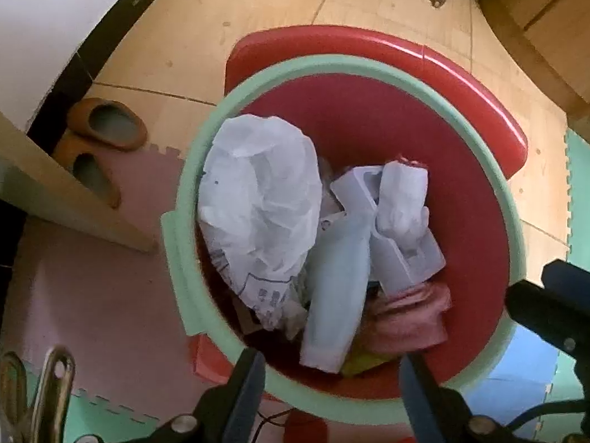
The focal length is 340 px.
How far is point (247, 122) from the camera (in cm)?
18.0
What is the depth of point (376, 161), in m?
0.302
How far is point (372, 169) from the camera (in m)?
0.292
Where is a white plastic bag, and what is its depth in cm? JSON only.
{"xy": [261, 186], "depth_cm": 19.2}
